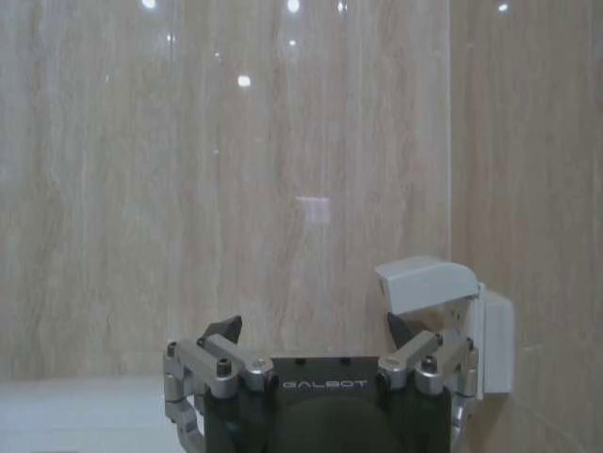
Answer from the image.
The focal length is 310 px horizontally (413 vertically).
**Can you tell how far the surface at (550, 429) is from the camera? Answer in centimetres.**
About 28.7 centimeters.

**Can you tell how far the surface at (317, 139) is from the camera? Answer in centimetres.**
About 54.1 centimeters.

**Can you tell how far the surface at (112, 343) is from the camera? Answer in centimetres.**
About 50.0 centimeters.

**Can you tell how far the surface at (171, 91) is from the camera? Answer in centimetres.**
About 53.3 centimeters.

**Can you tell how far the surface at (493, 75) is from the camera? Answer in centimetres.**
About 37.0 centimeters.

**Can you tell how far the surface at (445, 51) is from the camera? Answer in centimetres.**
About 51.7 centimeters.

**Report the depth value at the surface at (559, 240). Answer in centimetres.**
About 27.4 centimeters.

**Not the pixel distance, the real one: how far is the surface at (493, 75) from the surface at (559, 240)? Answer in centimetres.**
About 17.6 centimeters.

